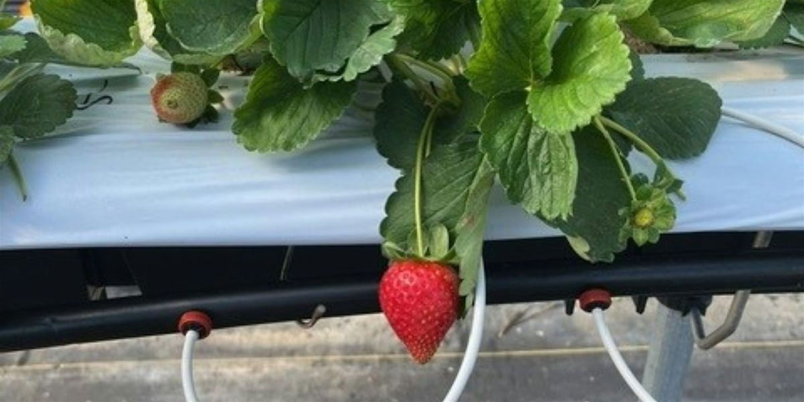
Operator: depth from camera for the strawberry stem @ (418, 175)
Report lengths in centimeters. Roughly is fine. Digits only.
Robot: 67
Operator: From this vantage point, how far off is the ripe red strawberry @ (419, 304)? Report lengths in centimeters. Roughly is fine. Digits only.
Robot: 64
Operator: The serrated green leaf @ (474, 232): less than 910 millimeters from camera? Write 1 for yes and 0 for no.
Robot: 1
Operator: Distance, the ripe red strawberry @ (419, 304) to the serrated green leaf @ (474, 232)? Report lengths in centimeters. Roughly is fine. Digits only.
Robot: 4
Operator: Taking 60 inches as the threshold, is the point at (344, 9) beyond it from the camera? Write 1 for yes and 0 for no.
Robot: 0
